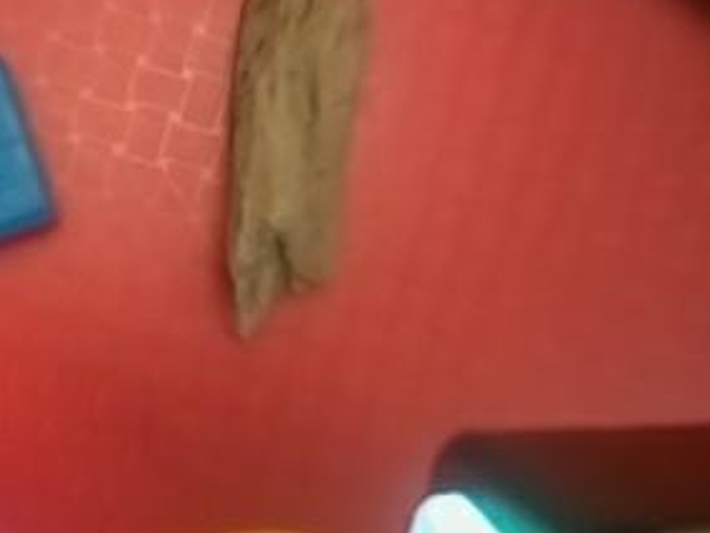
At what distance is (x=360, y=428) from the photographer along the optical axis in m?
0.161

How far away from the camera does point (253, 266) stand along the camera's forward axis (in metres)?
0.140

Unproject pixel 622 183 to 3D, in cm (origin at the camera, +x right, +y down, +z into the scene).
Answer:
(5.2, -1.6, 17.1)

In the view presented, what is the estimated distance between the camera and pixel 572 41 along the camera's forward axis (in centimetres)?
16.6

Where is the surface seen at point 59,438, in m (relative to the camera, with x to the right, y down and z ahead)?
(-0.054, 0.032, 0.148)

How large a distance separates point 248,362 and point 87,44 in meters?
0.066

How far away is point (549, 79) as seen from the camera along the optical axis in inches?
6.52

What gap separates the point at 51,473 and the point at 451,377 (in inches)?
3.06

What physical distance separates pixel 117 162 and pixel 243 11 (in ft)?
0.115

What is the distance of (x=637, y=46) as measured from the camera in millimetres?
170

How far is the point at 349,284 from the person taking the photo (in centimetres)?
15.9

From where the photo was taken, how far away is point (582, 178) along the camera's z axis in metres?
0.168

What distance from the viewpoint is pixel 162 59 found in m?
0.149

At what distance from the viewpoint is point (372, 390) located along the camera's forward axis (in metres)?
0.162

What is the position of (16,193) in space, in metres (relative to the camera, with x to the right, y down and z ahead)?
(-0.055, -0.012, 0.131)

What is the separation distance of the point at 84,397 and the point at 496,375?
79 mm

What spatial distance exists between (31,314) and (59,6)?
57 millimetres

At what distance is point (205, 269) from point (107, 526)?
0.170ft
